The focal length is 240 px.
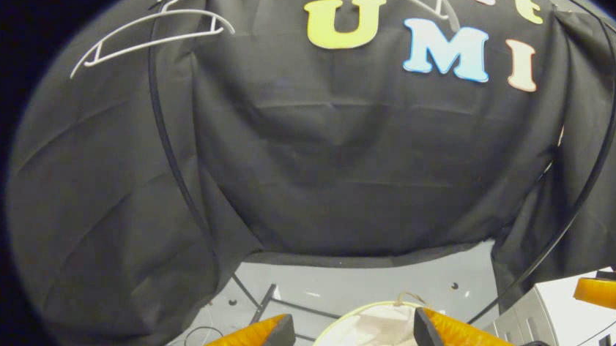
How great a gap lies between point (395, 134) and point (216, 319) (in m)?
1.363

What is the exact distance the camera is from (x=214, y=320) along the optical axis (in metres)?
0.966

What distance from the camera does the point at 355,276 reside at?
106.8cm

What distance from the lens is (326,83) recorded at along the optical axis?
823 mm

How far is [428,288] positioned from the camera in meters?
0.922

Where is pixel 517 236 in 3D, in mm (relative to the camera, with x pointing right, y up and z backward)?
(1092, -348, -821)

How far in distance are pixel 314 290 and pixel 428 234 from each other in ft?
2.245

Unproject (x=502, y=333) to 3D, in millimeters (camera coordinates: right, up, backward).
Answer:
(621, -593, -381)

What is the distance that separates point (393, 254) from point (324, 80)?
1.053 metres

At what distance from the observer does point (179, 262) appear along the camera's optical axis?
910 millimetres

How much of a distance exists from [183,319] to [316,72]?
1.463 m

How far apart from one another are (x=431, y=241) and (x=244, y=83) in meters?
1.256

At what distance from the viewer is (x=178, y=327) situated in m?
0.844

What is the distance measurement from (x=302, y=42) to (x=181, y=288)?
132.5 centimetres

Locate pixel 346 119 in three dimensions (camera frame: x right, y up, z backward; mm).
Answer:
(138, 235, -870)

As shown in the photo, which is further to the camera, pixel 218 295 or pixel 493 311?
pixel 218 295

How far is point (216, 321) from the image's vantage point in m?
0.958

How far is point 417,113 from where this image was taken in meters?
0.794

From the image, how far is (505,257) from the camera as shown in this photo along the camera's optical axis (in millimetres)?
891
